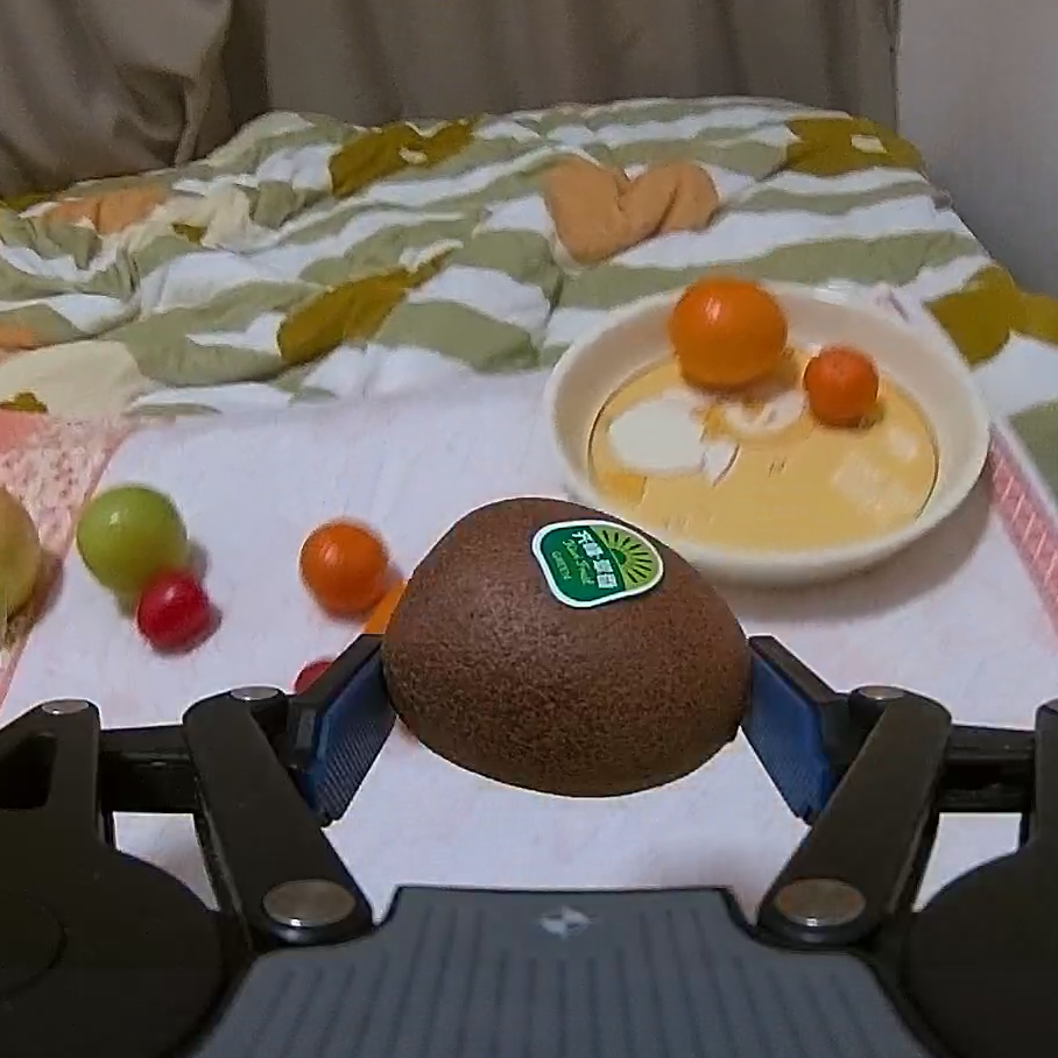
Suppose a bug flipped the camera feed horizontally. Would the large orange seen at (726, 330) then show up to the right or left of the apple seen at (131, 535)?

Left.

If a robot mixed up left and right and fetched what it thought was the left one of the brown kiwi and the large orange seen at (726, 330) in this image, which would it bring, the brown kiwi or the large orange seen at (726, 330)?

The large orange.

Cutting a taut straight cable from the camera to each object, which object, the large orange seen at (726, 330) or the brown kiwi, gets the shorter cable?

The brown kiwi.

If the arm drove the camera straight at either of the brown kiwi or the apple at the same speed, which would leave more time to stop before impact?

The apple.

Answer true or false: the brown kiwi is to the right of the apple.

True.

